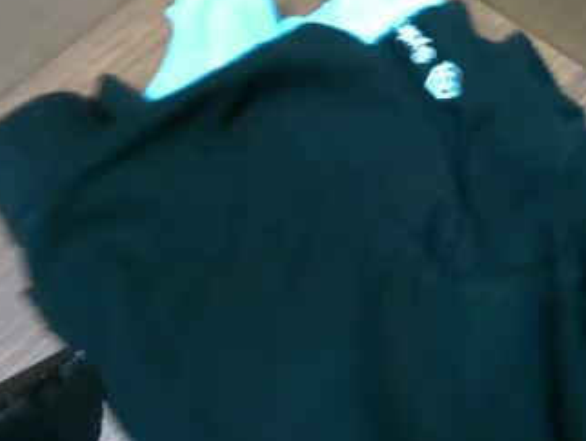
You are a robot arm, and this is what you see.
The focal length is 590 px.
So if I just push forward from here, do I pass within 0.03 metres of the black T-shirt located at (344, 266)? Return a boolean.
false
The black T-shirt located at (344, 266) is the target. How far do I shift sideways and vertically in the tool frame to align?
Shift 0.013 metres to the left and 0.079 metres down.
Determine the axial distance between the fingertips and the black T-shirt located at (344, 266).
0.148 metres ahead.
